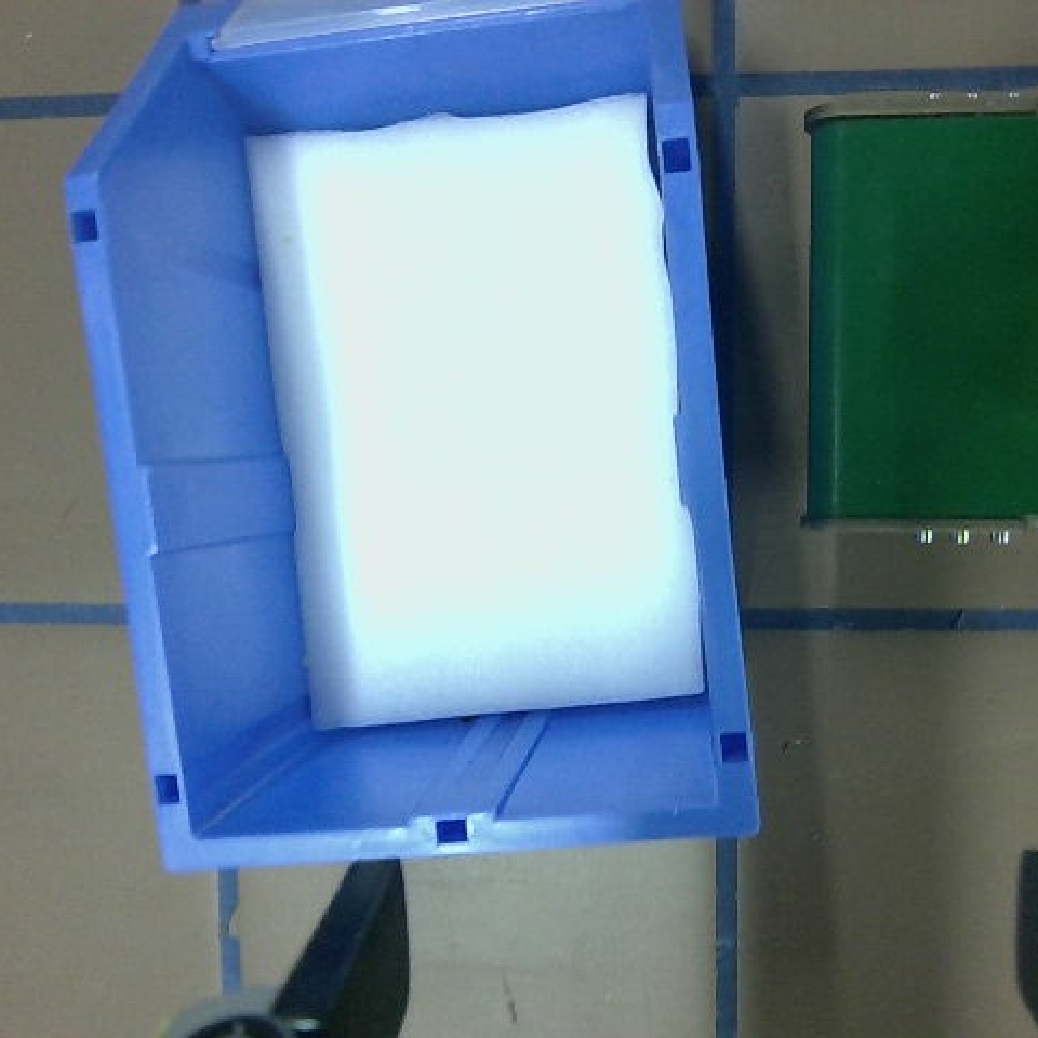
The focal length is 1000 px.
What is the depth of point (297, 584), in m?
0.434
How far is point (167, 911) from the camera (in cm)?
49.2
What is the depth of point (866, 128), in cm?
36.9
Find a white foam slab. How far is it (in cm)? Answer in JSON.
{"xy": [470, 308], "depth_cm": 42.0}
